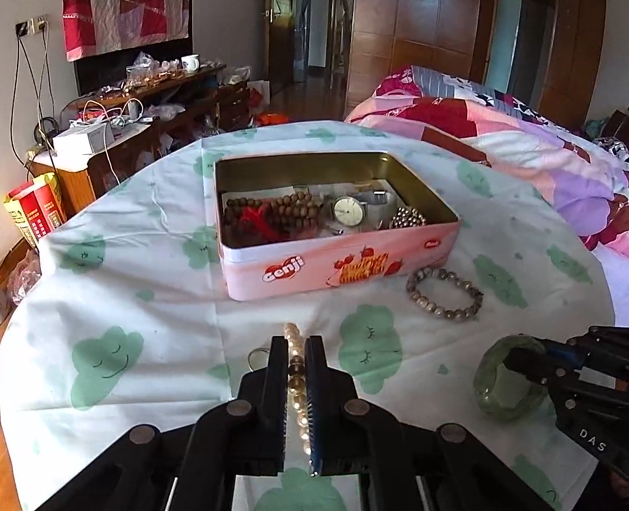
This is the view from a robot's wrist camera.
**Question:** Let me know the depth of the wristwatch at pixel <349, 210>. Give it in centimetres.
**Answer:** 29.0 centimetres

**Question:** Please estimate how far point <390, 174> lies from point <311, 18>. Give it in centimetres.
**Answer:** 511.4 centimetres

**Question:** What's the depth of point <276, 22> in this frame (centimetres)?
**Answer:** 264.5 centimetres

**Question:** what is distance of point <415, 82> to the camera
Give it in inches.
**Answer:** 48.5 inches

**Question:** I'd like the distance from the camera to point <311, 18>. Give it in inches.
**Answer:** 155.1 inches

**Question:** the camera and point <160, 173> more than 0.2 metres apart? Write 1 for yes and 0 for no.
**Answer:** 1

